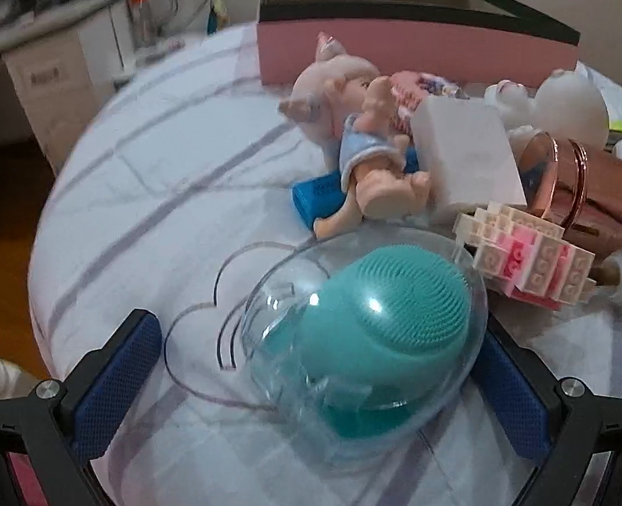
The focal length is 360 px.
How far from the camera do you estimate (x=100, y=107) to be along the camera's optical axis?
2.885ft

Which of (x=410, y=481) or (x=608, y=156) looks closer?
(x=410, y=481)

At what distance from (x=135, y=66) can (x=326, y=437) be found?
49.70 inches

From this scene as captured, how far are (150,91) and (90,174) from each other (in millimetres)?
93

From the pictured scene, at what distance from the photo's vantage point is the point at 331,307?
0.076 meters

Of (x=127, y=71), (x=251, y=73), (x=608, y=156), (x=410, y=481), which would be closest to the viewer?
(x=410, y=481)

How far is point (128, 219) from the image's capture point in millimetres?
130

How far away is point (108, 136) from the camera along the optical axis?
0.174 m

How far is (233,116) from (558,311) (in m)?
0.177

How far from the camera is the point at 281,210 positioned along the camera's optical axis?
13.3 cm

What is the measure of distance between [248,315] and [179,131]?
0.390 ft

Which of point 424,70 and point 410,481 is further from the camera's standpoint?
point 424,70

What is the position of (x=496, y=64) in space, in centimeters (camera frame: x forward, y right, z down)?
(22.3, 14.6, -14.2)

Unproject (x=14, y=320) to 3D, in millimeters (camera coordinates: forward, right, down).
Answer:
(851, -947, 254)

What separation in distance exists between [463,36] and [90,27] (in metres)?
1.049

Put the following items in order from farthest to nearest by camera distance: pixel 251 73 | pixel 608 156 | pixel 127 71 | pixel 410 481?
1. pixel 127 71
2. pixel 251 73
3. pixel 608 156
4. pixel 410 481

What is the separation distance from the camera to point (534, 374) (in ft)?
0.232

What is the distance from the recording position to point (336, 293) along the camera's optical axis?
0.250ft

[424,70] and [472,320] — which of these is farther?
[424,70]

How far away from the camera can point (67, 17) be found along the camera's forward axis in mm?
635

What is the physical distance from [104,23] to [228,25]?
0.450 metres

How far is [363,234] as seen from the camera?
0.113 meters

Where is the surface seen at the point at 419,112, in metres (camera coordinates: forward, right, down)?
(0.125, 0.042, -0.053)
